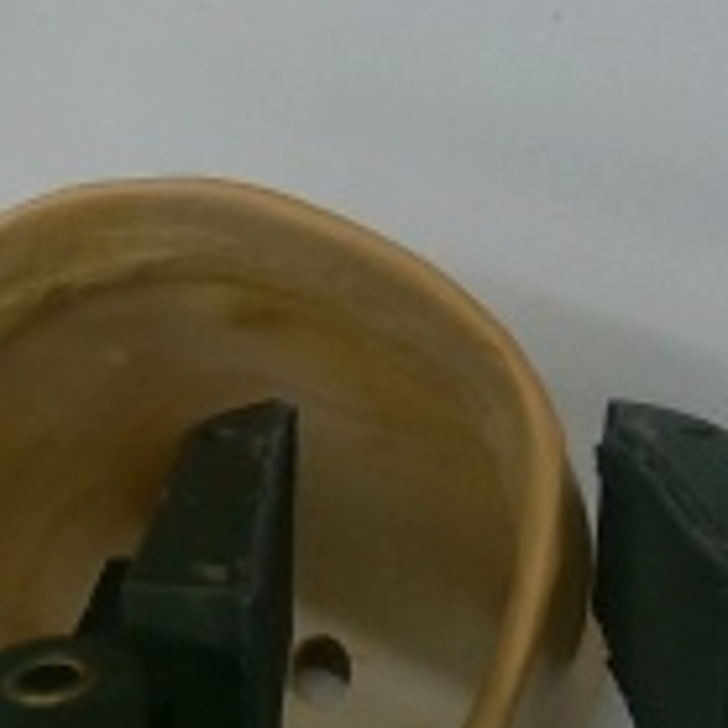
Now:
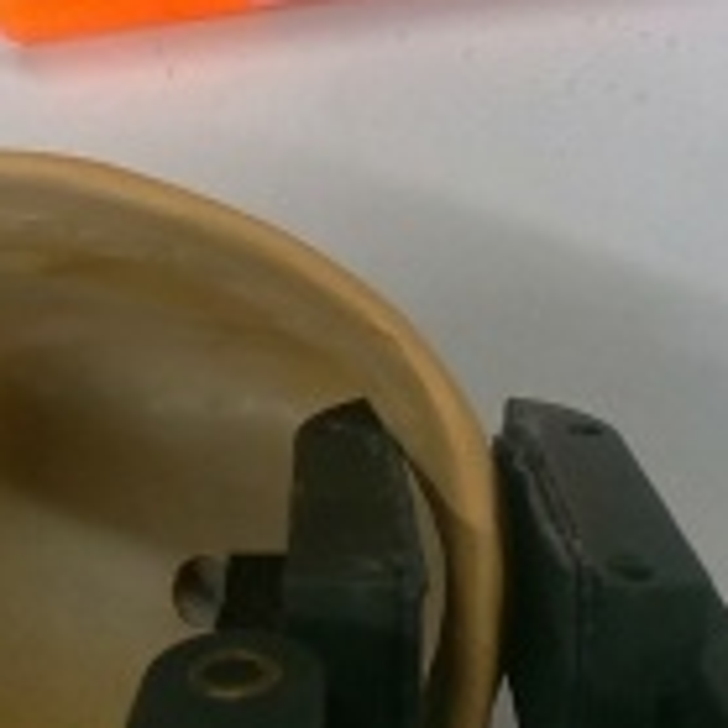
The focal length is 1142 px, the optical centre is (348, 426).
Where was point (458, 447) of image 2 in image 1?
moved
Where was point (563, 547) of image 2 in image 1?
on the gripper
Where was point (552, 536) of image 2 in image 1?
on the gripper
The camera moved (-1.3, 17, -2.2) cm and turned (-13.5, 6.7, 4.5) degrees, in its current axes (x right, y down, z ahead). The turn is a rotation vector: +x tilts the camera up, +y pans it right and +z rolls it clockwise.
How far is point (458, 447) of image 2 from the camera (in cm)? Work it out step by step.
Same point in image 1: it moved, so can't triangulate
Depth ≈ 9.3 cm
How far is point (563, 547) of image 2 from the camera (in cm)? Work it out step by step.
Same point in image 1: it moves with the camera, so can't triangulate
Depth ≈ 8.2 cm
